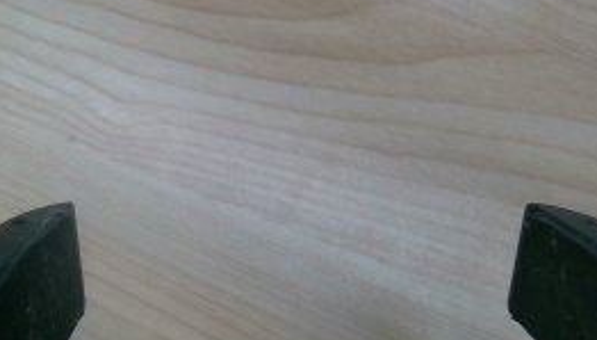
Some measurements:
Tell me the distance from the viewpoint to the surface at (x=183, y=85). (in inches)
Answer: 6.3
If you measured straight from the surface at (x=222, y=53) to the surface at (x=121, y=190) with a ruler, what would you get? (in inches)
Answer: 2.2
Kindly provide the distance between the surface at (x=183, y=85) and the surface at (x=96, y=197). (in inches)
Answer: 1.8
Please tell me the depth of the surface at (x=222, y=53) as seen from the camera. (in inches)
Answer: 6.4
